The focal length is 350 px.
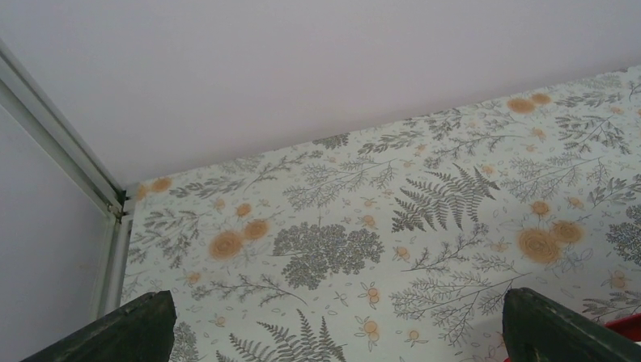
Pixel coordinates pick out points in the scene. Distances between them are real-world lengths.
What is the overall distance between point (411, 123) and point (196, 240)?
358 millimetres

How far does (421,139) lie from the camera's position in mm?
522

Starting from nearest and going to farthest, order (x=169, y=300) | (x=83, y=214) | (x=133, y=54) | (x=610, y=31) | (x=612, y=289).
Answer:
(x=169, y=300) → (x=612, y=289) → (x=133, y=54) → (x=83, y=214) → (x=610, y=31)

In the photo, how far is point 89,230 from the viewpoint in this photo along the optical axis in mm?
473

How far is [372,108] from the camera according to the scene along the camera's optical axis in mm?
543

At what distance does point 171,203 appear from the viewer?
1.597 feet

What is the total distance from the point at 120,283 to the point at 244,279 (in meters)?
0.157

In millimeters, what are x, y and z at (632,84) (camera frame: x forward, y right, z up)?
(557, 513, 159)

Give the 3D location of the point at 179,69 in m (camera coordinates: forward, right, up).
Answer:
(0.440, -0.176, 0.139)

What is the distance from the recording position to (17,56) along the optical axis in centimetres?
38.9

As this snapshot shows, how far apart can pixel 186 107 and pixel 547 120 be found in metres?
0.527

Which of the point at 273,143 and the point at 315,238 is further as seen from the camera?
the point at 273,143

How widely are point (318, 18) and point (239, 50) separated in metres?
0.106

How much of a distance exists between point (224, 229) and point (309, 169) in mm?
143

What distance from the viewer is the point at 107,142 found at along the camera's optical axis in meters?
0.484

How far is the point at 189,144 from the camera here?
0.516 m

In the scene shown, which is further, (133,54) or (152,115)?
(152,115)

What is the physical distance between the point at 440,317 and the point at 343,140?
29.1 cm

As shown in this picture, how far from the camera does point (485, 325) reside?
13.18 inches

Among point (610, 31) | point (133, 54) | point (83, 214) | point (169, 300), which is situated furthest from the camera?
point (610, 31)

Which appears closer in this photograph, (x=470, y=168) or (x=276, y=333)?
(x=276, y=333)

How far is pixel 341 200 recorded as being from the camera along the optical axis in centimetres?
45.9

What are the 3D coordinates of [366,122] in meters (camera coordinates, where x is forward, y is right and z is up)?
(0.560, 0.073, 0.094)
